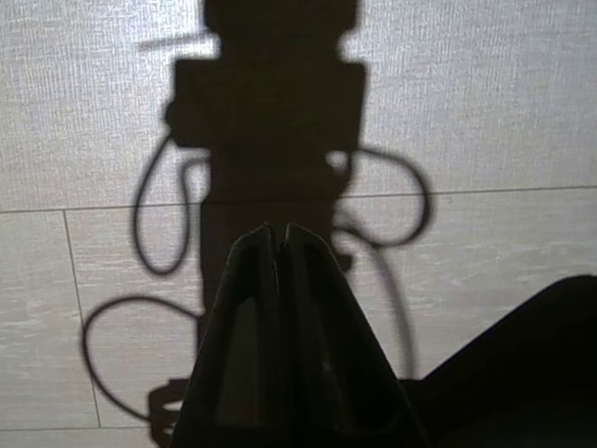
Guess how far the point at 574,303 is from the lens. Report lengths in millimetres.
492mm
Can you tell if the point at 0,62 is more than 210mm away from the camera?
Yes
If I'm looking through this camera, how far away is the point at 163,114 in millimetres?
413mm
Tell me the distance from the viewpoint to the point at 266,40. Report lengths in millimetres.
405mm
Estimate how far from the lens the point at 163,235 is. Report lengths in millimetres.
440mm
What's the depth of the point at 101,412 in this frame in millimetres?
486mm
